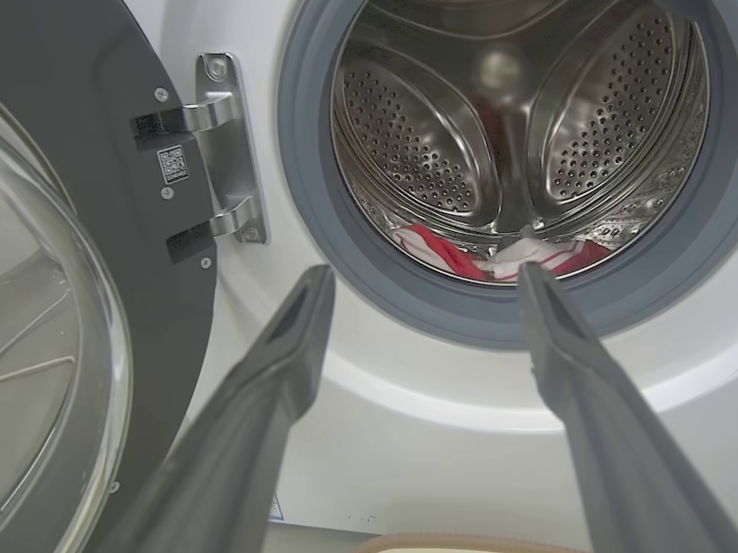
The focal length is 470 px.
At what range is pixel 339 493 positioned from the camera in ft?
1.737

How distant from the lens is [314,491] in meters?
0.536

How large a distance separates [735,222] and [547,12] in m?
0.415

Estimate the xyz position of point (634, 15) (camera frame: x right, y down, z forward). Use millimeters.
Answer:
(347, -346, 556)

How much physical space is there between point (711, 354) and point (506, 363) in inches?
6.64

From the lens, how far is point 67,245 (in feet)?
0.639

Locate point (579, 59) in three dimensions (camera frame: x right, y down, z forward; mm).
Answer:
(287, -300, 597)

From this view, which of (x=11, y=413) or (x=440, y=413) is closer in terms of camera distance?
(x=11, y=413)

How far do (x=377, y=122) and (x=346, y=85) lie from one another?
7.0 centimetres

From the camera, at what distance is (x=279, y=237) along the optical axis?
0.389m

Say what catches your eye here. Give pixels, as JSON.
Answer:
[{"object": "clothes", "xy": [517, 258]}]

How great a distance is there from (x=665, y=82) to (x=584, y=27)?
0.147m

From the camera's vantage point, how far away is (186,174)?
0.307 metres

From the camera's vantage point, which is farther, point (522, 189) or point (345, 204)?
point (522, 189)

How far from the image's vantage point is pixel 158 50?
1.004 feet

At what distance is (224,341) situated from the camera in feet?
1.409

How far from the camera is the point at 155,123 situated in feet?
0.963

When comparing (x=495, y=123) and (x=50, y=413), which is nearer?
(x=50, y=413)
